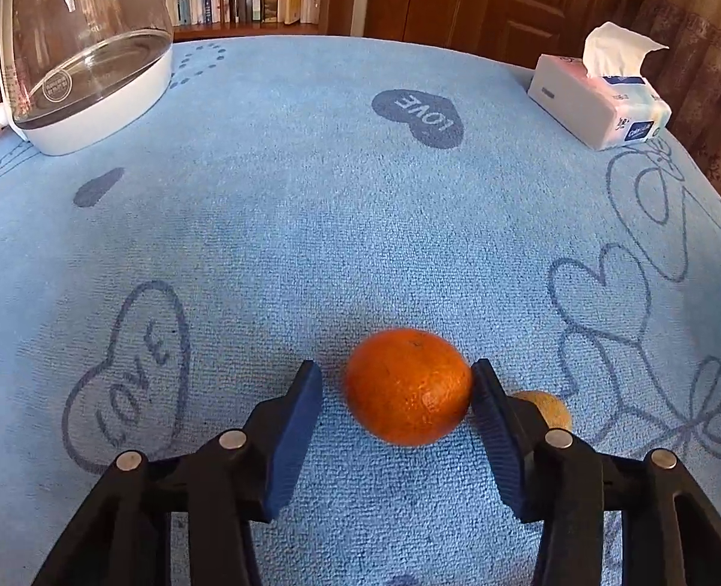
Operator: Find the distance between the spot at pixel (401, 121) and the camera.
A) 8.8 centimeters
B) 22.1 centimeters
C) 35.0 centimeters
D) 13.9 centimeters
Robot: B
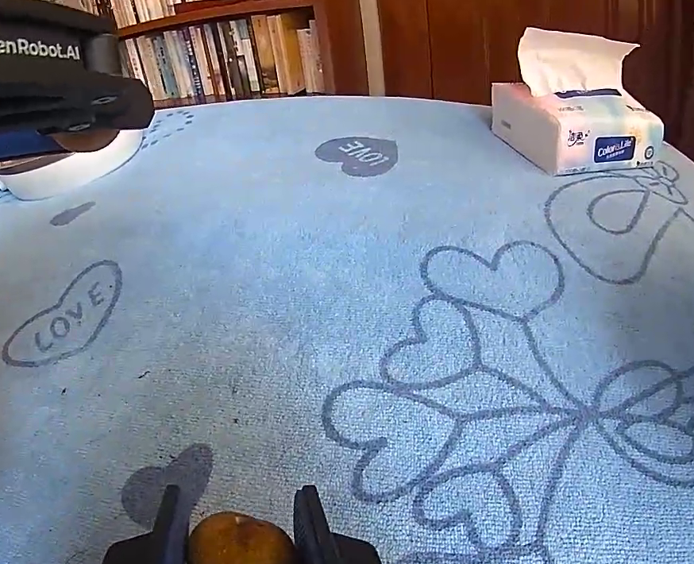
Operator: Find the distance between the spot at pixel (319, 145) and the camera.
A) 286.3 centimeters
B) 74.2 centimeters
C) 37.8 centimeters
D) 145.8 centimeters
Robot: C
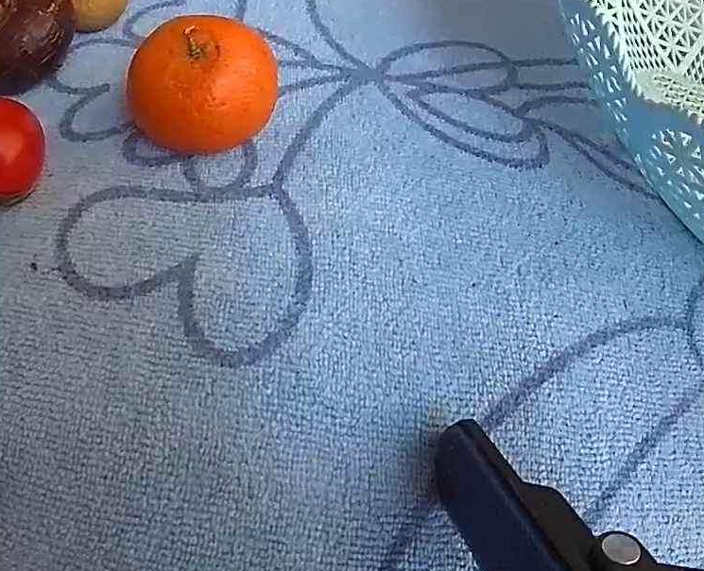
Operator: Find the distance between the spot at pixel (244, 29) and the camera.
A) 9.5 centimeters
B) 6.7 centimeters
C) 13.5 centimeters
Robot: C
